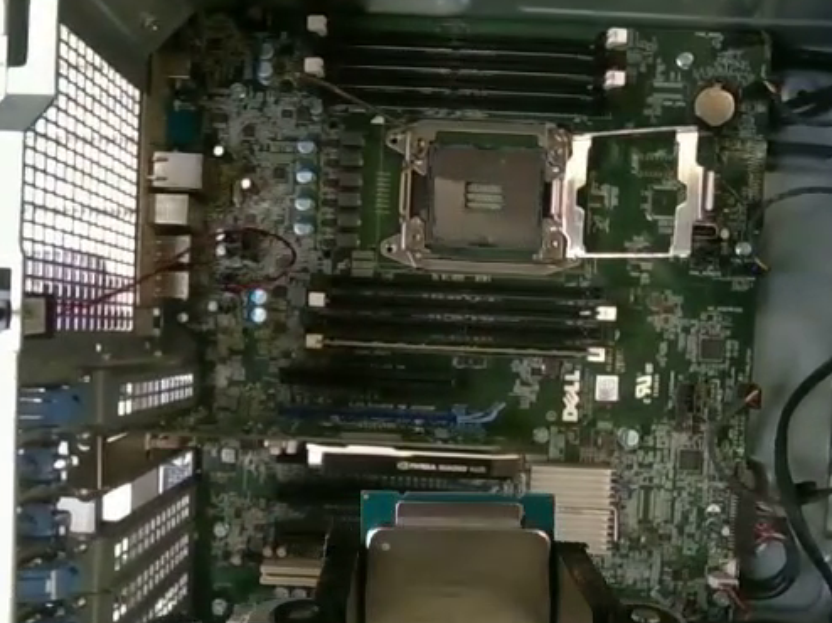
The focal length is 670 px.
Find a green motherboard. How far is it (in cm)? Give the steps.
Location: (480, 283)
Edges: (204, 315), (751, 318)
Size in the image = √((751 − 204)² + (318 − 315)²) = 547 px
Real size ≈ 28.5 cm
Depth = focal length × real size / size in the image = 670 × 28.5 / 547 = 34.9 cm
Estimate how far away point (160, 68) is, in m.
0.318
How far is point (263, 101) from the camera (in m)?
0.342
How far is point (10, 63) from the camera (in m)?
0.208
